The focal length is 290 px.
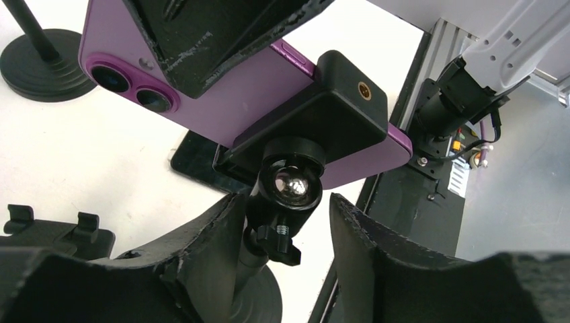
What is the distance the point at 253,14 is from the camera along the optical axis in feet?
0.27

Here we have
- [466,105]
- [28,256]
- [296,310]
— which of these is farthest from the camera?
[466,105]

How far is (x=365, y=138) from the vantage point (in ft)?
0.40

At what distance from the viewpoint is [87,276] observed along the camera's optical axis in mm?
39

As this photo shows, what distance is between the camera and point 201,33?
92mm

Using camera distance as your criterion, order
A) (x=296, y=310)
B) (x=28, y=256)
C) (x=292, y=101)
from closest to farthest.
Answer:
(x=28, y=256) < (x=292, y=101) < (x=296, y=310)

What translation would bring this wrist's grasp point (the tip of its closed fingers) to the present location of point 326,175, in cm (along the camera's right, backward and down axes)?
(2.2, -1.0, -1.2)

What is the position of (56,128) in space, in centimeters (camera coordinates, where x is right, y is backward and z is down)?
(-28.2, -34.9, -4.4)

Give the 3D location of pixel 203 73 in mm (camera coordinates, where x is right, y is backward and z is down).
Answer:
(-31, -106, -33)

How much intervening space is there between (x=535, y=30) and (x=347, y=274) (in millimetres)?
319

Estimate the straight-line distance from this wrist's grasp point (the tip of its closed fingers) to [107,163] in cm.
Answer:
29.0

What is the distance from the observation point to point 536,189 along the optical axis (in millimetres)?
471

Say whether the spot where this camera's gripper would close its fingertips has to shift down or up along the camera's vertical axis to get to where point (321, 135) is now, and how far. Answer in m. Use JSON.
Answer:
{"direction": "up", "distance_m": 0.031}

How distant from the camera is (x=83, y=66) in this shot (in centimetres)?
11.6

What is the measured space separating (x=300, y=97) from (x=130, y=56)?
0.222 ft

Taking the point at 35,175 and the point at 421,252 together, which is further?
the point at 35,175

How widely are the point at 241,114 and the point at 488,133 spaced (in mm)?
499

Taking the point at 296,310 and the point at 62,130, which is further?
the point at 62,130

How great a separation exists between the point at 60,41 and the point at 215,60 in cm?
41.8

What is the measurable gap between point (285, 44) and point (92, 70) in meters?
0.08

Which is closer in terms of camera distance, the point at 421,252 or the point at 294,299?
the point at 421,252

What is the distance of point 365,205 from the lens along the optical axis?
1.295 feet

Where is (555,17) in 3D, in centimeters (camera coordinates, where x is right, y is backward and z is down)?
(23.8, -25.7, -13.1)

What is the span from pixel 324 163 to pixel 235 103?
47 millimetres

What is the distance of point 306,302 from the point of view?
0.33 m

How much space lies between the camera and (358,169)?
153 millimetres

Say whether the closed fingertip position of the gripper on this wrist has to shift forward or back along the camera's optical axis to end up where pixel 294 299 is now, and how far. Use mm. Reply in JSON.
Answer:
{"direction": "forward", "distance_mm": 176}
